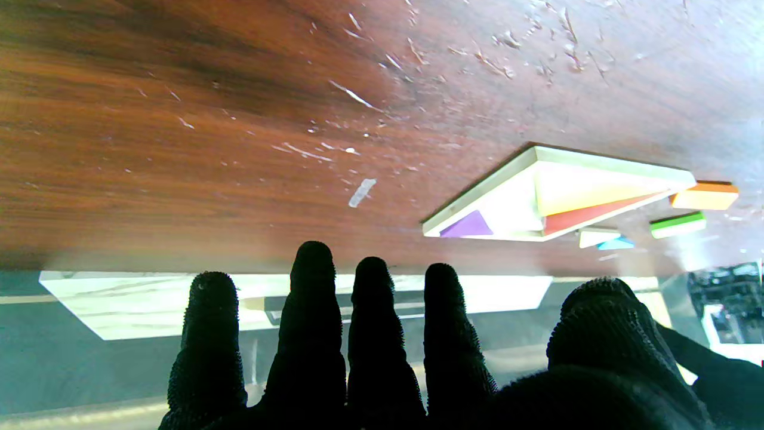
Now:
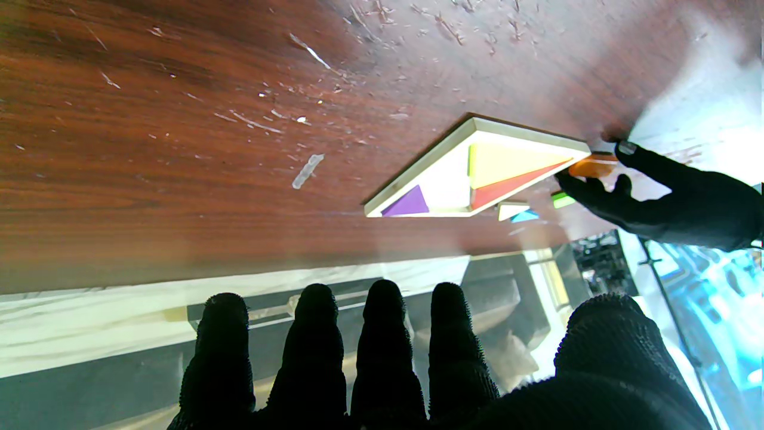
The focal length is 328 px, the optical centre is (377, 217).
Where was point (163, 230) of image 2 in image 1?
[242, 235]
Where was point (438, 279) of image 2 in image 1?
[512, 297]
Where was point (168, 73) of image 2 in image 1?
[229, 116]
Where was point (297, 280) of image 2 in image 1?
hidden
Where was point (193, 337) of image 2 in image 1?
[267, 326]
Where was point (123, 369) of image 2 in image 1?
hidden
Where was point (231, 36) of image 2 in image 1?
[277, 85]
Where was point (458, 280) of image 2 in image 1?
[535, 303]
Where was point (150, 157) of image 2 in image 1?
[224, 179]
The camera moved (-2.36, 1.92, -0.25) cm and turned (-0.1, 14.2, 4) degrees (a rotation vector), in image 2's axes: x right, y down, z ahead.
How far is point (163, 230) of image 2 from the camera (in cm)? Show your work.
Same point in image 1: (242, 235)
Lens distortion: small
Without the rotation = (242, 235) rotated by (0.1, -14.2, -4) degrees = (136, 251)
Parallax in x = 136 - 163 = -27 px
Pixels from centre = 136 - 377 = -241 px
Depth = (focal length · move right - pixels from centre · move ahead) / parallax = (328 · (-2.36) - (-241) · (-0.25)) / (-27) = (-774.08 - 60.25) / (-27) = -834.33 / (-27) = 30.9 cm
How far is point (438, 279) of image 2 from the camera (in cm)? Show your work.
Same point in image 1: (512, 297)
Lens distortion: small
Without the rotation = (512, 297) rotated by (0.1, -14.2, -4) degrees = (429, 285)
Parallax in x = 429 - 438 = -9 px, too small to triangulate
Depth by eye ≈ 81.0 cm
